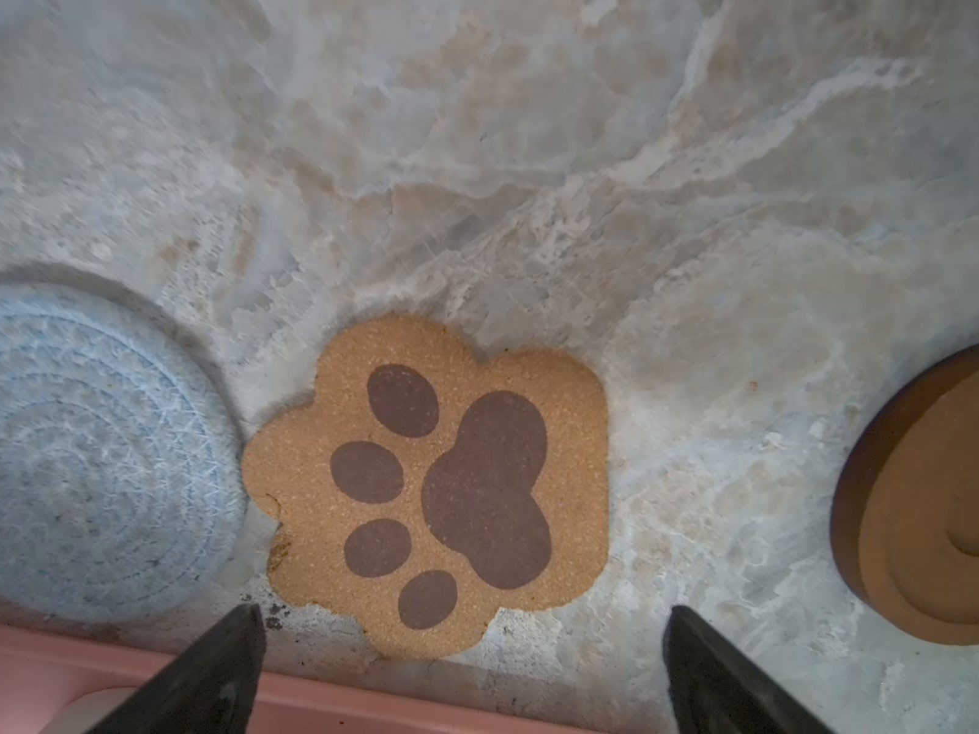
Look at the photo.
<question>How far is the paw coaster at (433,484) beyond where the jaws currently end, along the gripper axis?</question>
<answer>About 48 mm.</answer>
<question>What horizontal-and-vertical displacement aligns the gripper with the paw coaster?</question>
<answer>Left by 5 mm; up by 2 mm.</answer>
